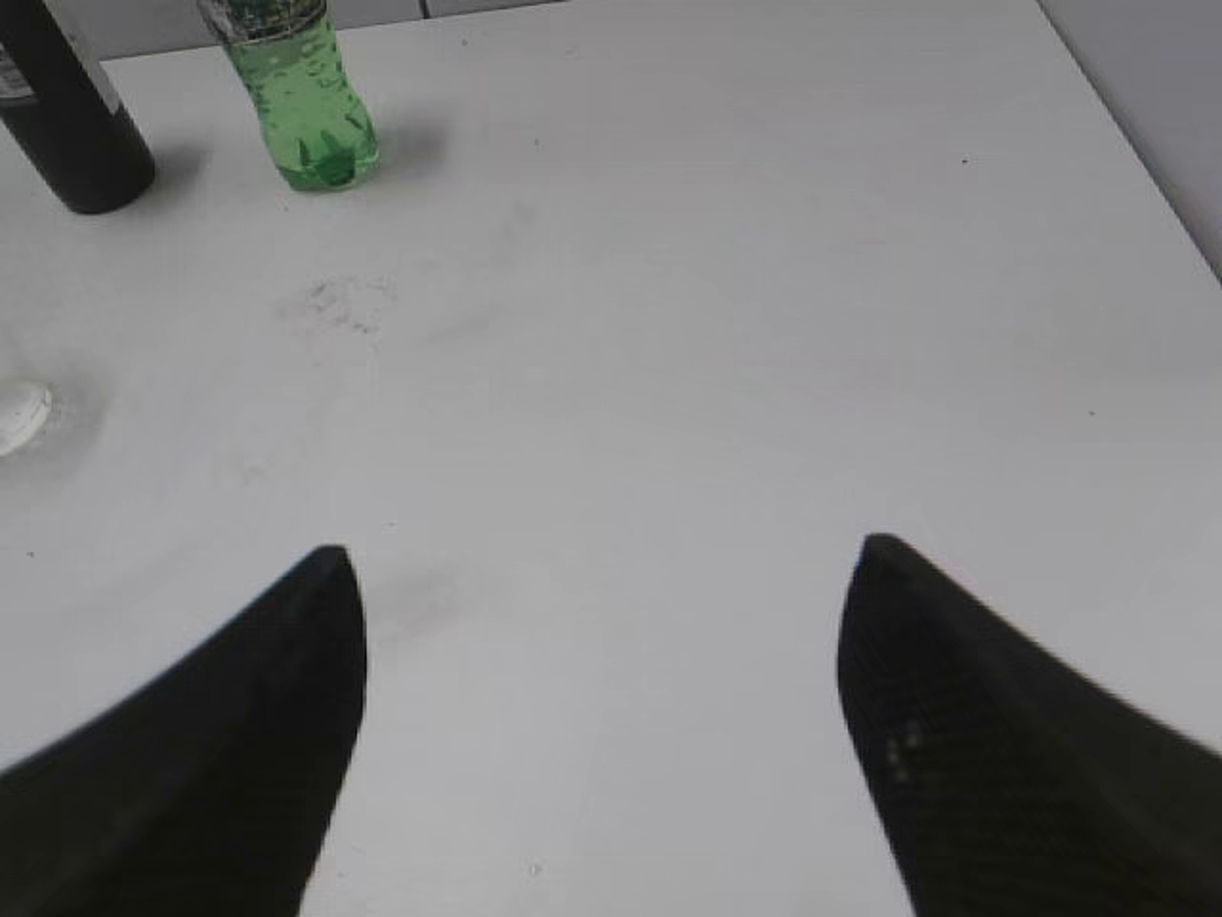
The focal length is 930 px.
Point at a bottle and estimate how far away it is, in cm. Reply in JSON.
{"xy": [62, 109], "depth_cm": 50.2}
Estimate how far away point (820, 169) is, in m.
0.512
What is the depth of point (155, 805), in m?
0.067
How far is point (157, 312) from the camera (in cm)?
49.4
